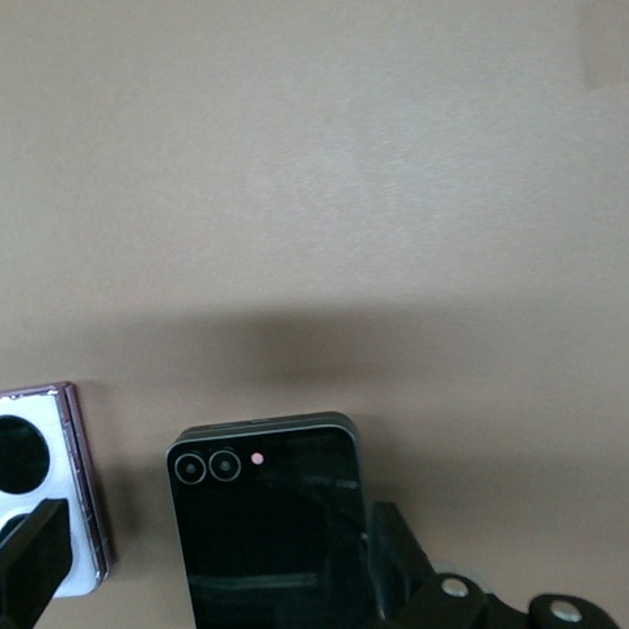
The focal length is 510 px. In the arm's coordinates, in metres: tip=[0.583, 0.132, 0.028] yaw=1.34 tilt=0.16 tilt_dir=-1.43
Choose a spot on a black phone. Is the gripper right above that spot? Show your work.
Black phone: pixel (267, 490)
Where the gripper would land: (234, 479)
Gap right in the picture ≈ 0.011 m
Gap up in the picture ≈ -0.005 m
Picture right, in the arm's axes = (cos(yaw), sin(yaw)) = (cos(1.34), sin(1.34)) = (0.229, 0.973)
Picture up, in the arm's axes = (-sin(yaw), cos(yaw)) = (-0.973, 0.229)
Move = gap right × picture right + gap up × picture up = 0.011 × (0.229, 0.973) + (-0.005) × (-0.973, 0.229) = (0.007, 0.010) m
Target = tip + move = (0.583, 0.132) + (0.007, 0.010) = (0.590, 0.142) m
Distance to move = √(0.007² + 0.010²) = 0.012 m
Lined up (within 0.02 m)? 0.012 < 0.02, so yes
